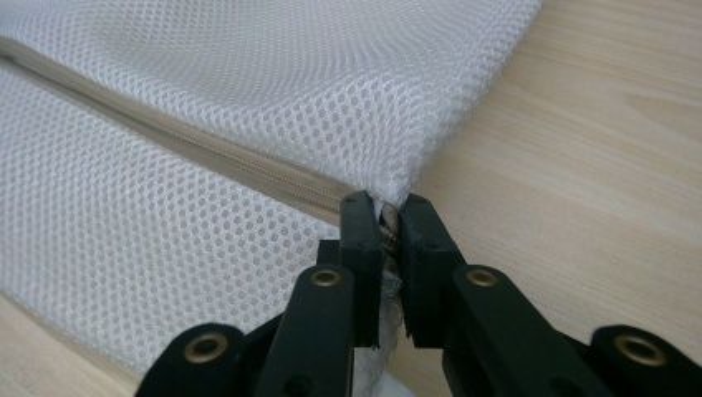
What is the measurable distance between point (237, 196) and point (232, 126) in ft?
0.09

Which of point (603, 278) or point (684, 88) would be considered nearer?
point (603, 278)

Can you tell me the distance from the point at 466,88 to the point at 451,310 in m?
0.08

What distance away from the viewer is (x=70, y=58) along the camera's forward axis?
0.558 ft

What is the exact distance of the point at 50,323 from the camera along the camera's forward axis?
0.15 meters

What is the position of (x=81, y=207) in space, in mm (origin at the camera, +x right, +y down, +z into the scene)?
(-114, 4, 152)

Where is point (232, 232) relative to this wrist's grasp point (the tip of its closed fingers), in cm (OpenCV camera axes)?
(-4.9, 0.3, 1.0)

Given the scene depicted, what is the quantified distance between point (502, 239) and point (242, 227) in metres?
0.11

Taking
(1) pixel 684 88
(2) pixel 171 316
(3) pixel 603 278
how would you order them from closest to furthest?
(2) pixel 171 316
(3) pixel 603 278
(1) pixel 684 88

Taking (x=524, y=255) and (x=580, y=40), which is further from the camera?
(x=580, y=40)

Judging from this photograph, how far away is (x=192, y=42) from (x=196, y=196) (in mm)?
101

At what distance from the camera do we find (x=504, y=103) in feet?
0.61

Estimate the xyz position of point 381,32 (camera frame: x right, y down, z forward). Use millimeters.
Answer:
(16, -84, 180)

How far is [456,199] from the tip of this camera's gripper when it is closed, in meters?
0.07

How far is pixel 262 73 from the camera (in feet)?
0.56

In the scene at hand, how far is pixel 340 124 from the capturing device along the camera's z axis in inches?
4.51

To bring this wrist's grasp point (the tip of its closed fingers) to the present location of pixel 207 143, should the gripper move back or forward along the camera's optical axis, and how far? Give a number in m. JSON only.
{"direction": "forward", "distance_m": 0.035}

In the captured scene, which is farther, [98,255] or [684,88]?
[684,88]

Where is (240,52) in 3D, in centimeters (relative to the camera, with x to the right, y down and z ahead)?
(-5.6, -7.6, 18.5)

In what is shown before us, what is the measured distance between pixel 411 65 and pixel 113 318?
0.15 m

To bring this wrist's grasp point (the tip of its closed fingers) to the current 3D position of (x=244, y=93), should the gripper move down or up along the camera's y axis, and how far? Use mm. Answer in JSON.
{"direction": "up", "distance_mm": 54}

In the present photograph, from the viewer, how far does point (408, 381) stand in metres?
0.14

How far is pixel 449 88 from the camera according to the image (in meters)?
0.12

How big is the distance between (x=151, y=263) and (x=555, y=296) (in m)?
0.16

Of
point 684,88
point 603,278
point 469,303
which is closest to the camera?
point 469,303

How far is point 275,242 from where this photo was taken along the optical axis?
0.379 feet

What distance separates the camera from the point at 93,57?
17.0cm
